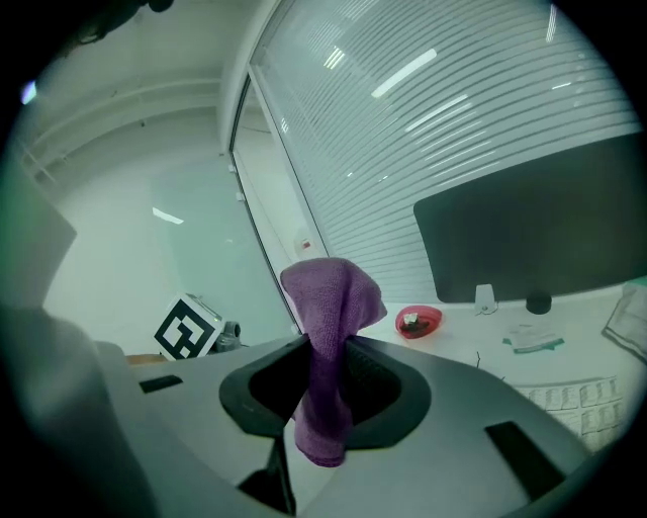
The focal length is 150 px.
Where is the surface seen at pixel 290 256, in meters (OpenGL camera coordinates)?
(-0.423, 0.025, -1.855)

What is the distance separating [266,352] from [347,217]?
0.491 m

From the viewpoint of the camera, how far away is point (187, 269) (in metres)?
1.107

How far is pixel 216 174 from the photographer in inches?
50.40

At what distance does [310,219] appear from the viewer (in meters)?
0.627

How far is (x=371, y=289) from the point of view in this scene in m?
0.113

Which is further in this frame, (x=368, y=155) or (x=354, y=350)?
(x=368, y=155)

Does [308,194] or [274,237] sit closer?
[308,194]

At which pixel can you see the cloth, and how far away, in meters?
[329,333], 0.094 meters

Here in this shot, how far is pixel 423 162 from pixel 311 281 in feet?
1.239

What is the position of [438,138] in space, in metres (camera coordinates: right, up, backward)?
(0.247, 0.263, -0.234)

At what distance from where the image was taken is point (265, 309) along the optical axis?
1400mm

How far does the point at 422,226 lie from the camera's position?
0.286 m

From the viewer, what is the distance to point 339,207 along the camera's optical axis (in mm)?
522

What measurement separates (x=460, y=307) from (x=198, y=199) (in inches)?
75.65

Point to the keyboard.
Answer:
[572, 400]

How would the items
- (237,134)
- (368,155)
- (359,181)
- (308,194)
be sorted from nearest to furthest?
(368,155) → (359,181) → (308,194) → (237,134)

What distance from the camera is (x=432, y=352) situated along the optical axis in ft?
0.696

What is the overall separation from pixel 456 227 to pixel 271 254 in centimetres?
159.3
